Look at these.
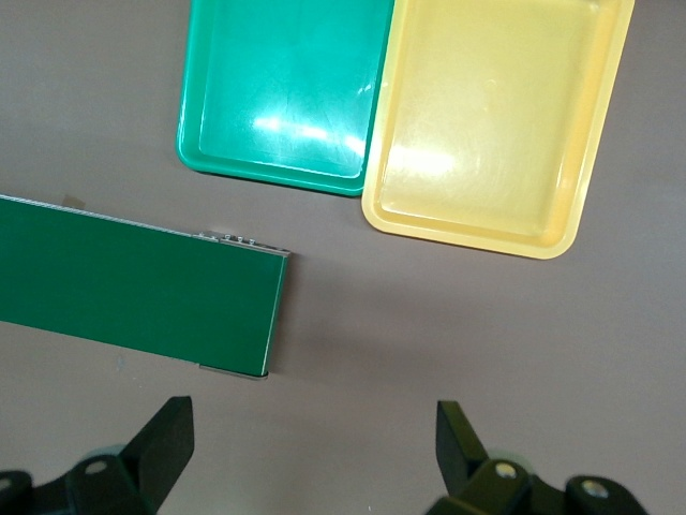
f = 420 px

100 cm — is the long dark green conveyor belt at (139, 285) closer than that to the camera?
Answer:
yes
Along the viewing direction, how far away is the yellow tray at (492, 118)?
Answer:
51.1 cm
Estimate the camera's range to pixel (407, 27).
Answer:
49.6 cm
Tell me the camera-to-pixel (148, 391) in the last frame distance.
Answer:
58.3 cm
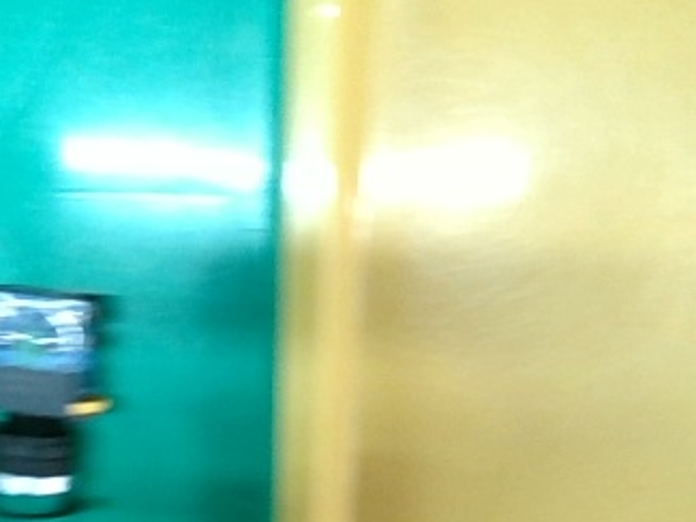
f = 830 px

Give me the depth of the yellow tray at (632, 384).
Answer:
28.6 cm
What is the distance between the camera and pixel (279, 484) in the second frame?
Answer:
28.4 cm
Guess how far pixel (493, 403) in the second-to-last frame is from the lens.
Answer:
56.3 cm
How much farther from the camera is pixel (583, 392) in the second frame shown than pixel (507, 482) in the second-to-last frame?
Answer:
18.6 cm
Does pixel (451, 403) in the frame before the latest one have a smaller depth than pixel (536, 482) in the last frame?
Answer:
yes
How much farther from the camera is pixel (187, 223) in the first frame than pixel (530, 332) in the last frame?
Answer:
26.4 cm
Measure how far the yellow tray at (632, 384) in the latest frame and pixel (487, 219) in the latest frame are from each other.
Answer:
7.6 cm
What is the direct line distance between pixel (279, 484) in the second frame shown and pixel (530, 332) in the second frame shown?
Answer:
10.1 cm
